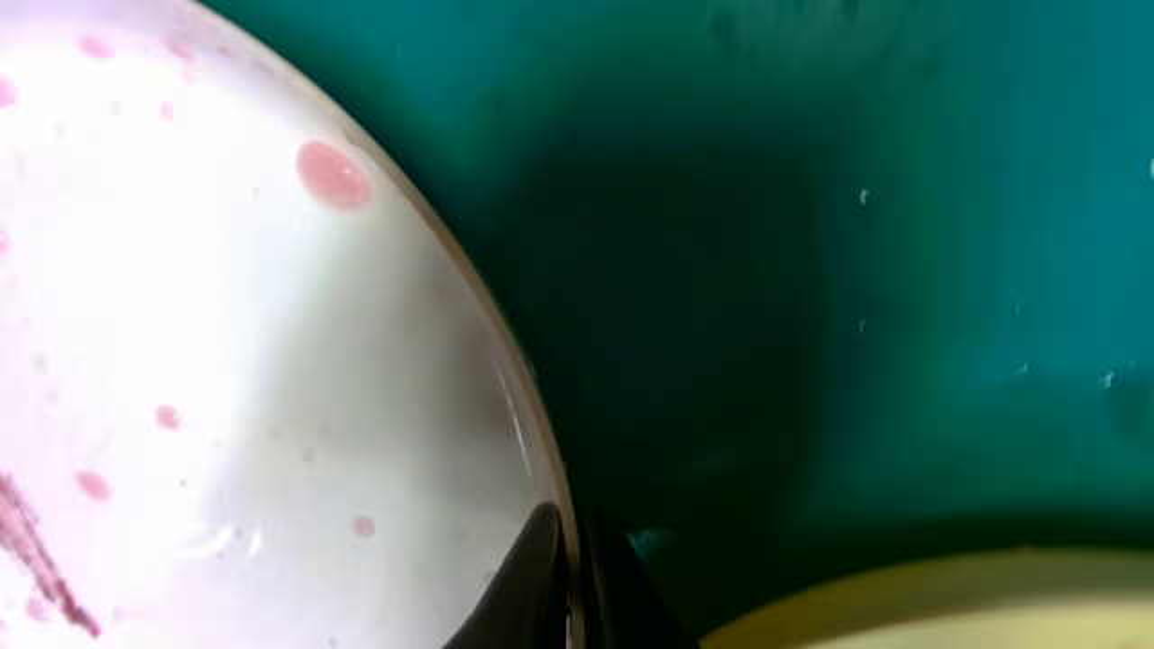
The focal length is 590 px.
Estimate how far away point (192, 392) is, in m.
0.12
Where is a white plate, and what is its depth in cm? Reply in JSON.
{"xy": [278, 442], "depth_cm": 12.2}
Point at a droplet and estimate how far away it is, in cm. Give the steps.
Pixel: (334, 179)
Opposite edges: (301, 147), (361, 207)
Size in the image = √((361 - 301)² + (207 - 147)²) = 85 px
Actual size ≈ 1.5 cm
Distance = focal length × actual size / size in the image = 590 × 1.5 / 85 = 10.4 cm
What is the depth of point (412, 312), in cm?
10.6
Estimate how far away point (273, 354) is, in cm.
11.7
